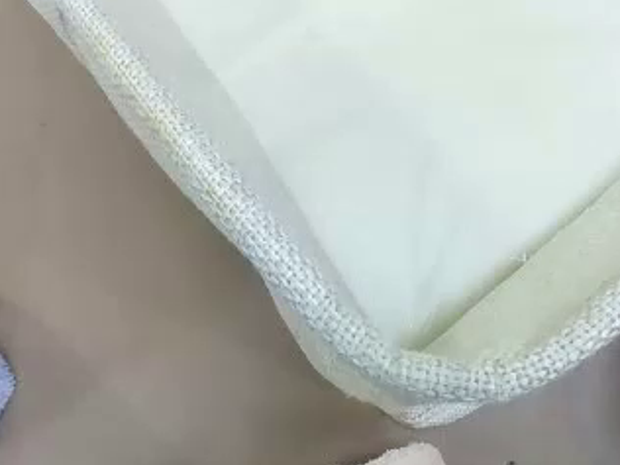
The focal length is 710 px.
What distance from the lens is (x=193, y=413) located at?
0.245m

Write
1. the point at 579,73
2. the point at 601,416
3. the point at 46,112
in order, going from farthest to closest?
the point at 46,112 → the point at 579,73 → the point at 601,416

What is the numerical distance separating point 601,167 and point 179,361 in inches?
6.61

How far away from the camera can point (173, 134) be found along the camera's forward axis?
0.122 m

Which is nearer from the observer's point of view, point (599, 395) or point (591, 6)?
point (599, 395)

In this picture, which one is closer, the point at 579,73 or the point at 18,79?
the point at 579,73

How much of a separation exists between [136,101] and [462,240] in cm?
14.5

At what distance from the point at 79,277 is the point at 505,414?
0.164 m

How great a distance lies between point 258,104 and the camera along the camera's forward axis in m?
0.259

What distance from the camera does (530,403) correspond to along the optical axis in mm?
234

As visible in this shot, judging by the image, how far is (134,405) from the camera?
9.73 inches

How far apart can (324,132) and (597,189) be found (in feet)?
0.329

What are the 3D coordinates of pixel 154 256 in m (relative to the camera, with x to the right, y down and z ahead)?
(-0.057, 0.008, 0.258)

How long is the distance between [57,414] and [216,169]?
170 mm

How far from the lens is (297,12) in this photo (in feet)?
0.871

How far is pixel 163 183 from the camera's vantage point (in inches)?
10.36

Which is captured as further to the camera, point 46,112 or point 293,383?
point 46,112

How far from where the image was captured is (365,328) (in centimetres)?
10.9

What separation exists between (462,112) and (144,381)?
0.151 meters

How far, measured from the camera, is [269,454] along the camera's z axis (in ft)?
0.784

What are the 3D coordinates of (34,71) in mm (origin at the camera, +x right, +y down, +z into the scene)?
(-115, -70, 280)

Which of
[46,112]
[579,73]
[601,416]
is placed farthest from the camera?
[46,112]

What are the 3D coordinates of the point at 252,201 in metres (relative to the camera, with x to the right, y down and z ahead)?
(-0.010, -0.005, 0.118)
